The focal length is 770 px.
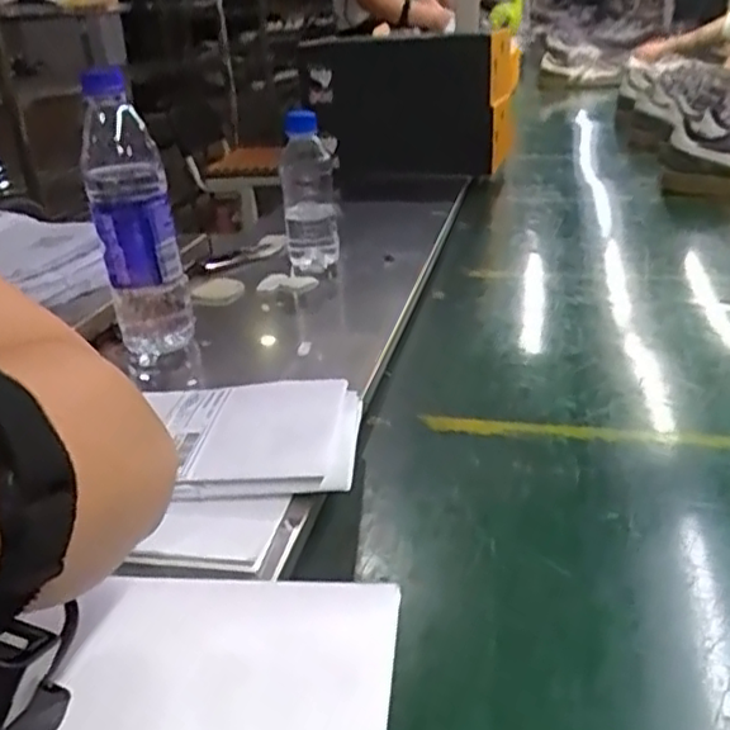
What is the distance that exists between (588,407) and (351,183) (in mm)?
741

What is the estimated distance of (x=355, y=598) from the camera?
1.159 ft

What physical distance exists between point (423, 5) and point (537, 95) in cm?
47.8

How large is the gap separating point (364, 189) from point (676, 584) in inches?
35.52

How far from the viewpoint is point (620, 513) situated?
46.6 cm

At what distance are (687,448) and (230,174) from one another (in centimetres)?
251.0

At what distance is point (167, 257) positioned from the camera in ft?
2.088

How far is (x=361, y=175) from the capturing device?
1.199 metres

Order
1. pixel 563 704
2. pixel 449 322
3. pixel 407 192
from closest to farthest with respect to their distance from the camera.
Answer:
pixel 563 704 < pixel 449 322 < pixel 407 192

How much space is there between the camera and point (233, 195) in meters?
2.744

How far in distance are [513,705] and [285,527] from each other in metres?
0.154

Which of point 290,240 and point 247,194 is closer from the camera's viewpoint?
point 290,240

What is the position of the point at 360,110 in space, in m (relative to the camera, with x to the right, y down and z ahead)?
(-0.007, -0.396, 1.200)

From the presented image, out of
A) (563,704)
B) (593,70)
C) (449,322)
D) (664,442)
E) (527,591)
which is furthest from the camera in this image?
(593,70)

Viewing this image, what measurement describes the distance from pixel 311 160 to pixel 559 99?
70.24 inches

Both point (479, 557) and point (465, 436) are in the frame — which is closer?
point (479, 557)

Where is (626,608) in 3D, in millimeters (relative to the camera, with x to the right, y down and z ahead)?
(138, 129, 407)

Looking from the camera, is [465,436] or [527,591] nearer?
[527,591]

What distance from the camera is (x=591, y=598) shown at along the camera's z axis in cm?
41.8

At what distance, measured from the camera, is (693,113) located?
1393mm

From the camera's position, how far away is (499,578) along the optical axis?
434mm

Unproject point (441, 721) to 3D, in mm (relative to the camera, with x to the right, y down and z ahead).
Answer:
(34, 156, 337)

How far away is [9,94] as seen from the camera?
75.47 inches
